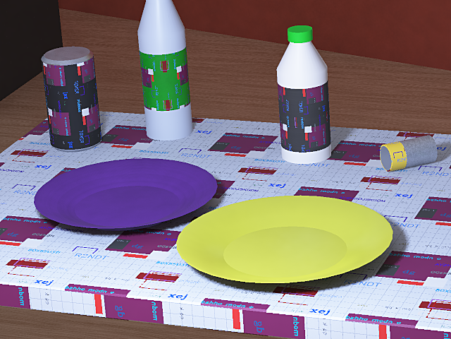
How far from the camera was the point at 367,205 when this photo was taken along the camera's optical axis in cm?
203.4

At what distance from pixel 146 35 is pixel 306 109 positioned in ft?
0.779

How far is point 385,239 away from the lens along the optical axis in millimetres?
1895

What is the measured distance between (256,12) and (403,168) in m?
3.400

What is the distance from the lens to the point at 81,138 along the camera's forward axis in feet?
7.383

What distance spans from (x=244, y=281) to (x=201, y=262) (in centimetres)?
8.0

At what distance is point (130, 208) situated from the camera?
81.15 inches

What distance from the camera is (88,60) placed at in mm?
2227

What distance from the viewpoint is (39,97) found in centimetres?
514.8

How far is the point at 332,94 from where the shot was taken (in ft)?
16.381

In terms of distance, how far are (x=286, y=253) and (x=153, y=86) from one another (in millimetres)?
421

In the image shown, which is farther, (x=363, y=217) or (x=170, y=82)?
(x=170, y=82)

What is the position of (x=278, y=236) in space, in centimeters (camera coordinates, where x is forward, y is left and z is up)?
(195.7, -5.8, -7.4)

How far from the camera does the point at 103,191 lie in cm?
211.8

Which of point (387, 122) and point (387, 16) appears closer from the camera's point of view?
point (387, 122)

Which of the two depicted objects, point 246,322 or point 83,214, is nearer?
point 246,322

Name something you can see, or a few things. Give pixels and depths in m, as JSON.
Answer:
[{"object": "can", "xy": [71, 99], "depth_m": 2.230}]

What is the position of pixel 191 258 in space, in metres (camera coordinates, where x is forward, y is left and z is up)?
(1.883, 0.036, -0.094)
